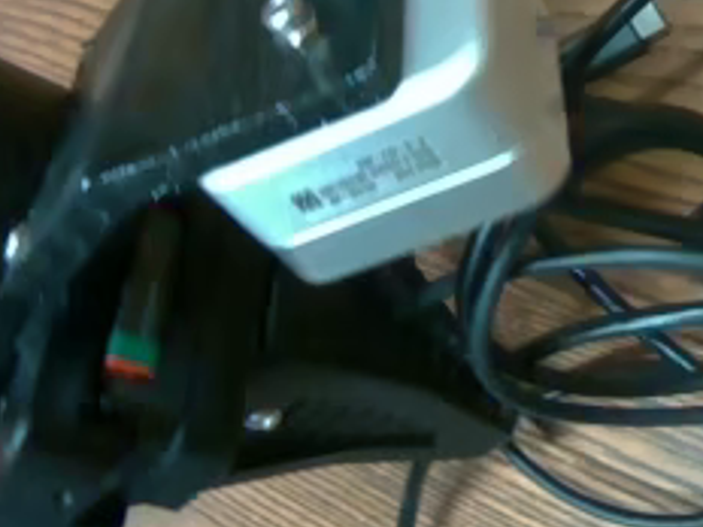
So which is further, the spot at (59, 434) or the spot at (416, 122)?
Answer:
The spot at (59, 434), I'd say.
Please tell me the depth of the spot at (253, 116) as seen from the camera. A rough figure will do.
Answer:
12 cm.
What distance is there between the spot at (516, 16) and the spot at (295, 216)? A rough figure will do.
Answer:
Straight line: 4 cm.
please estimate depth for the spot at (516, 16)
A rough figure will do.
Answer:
About 12 cm.
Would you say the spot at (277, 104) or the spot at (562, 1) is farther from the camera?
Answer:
The spot at (562, 1), it's more distant.
